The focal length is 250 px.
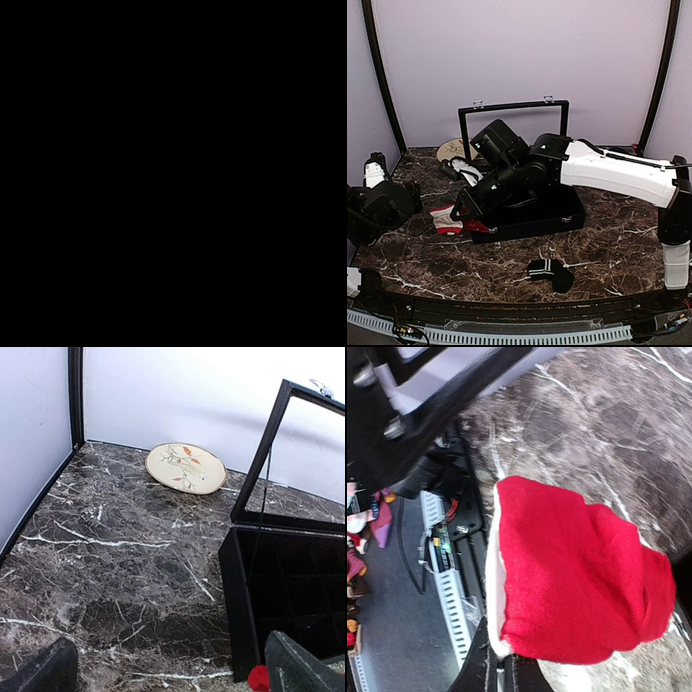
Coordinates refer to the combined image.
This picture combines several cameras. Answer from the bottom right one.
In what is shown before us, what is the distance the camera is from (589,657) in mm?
87

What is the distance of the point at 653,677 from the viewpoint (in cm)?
23.4

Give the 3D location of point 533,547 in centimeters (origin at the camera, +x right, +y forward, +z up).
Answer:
(0.5, 9.0, -1.0)

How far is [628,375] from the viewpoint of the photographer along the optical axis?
1.094 feet

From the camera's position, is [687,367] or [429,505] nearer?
[687,367]

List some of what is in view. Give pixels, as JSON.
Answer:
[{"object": "fabric", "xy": [574, 577]}]

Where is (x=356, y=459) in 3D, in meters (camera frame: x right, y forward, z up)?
(-0.055, 0.069, 0.021)

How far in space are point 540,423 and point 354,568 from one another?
0.529 meters

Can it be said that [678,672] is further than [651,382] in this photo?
No

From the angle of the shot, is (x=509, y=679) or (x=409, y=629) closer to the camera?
(x=509, y=679)

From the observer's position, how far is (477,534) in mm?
389

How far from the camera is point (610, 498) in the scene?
313mm

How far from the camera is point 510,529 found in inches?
3.56

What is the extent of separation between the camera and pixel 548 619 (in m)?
0.078

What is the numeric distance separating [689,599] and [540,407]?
365mm

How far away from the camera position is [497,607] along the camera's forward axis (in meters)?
0.079

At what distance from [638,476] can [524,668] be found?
0.300 m

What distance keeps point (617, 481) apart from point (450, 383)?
0.283 meters
